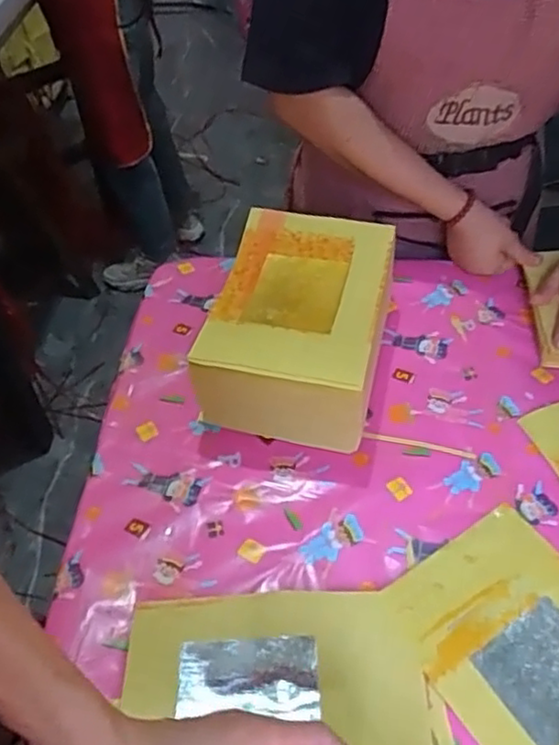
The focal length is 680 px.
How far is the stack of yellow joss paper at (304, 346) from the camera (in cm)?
70.6
